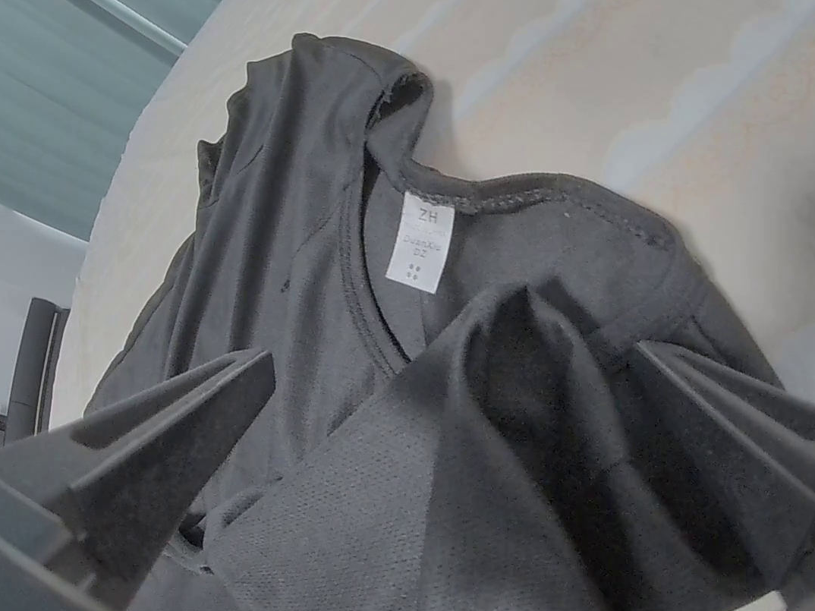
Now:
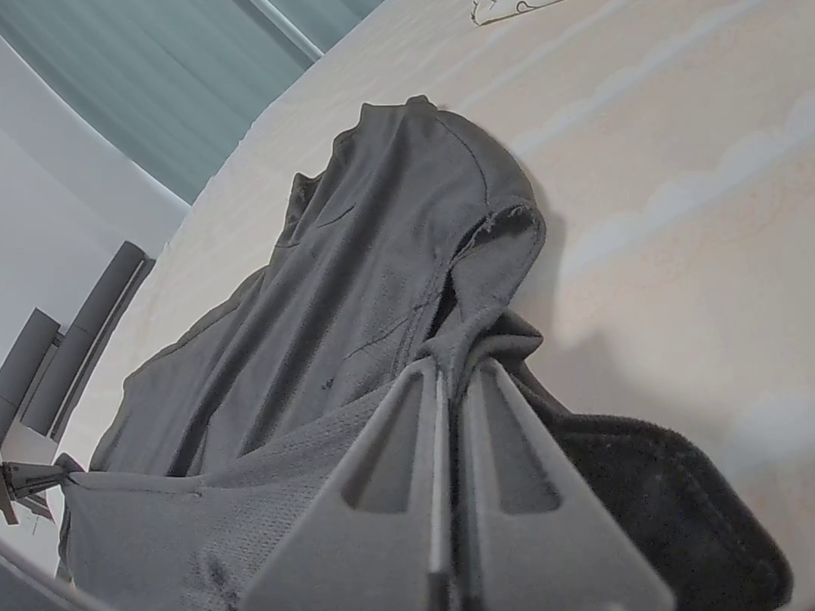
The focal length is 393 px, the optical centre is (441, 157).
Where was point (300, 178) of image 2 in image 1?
[203, 146]
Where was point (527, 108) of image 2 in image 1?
[399, 17]
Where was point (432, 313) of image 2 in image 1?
[360, 185]
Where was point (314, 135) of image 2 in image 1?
[203, 111]
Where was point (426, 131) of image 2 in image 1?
[316, 56]
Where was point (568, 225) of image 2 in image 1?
[451, 84]
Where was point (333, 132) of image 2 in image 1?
[224, 99]
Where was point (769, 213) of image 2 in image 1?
[595, 26]
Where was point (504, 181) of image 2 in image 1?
[392, 66]
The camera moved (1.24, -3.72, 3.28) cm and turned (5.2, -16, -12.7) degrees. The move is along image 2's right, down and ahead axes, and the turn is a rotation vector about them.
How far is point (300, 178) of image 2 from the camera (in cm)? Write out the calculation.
Match in image 1: (203, 146)
Lens distortion: too large to triangulate
Depth by eye ≈ 36.1 cm
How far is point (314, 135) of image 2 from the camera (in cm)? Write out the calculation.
Match in image 1: (203, 111)
Lens distortion: too large to triangulate
Depth by eye ≈ 54.9 cm
